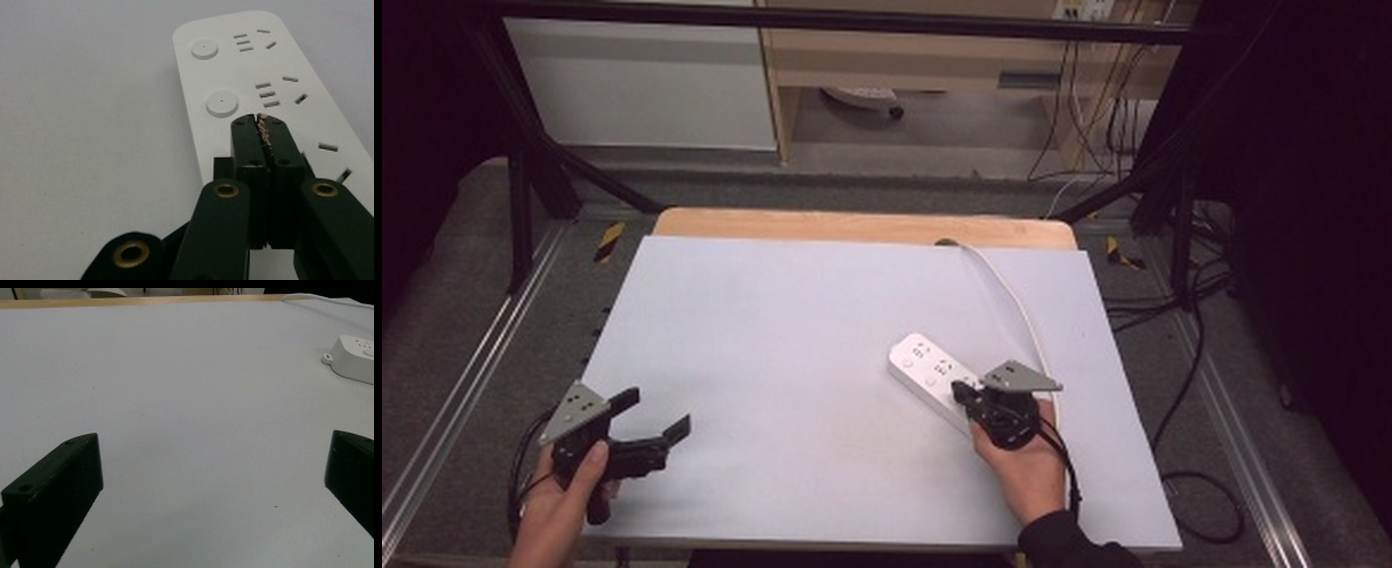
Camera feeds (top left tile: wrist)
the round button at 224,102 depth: 5.5 inches
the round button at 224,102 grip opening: 0.6 inches
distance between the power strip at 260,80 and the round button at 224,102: 0.9 inches
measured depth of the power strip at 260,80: 5.9 inches
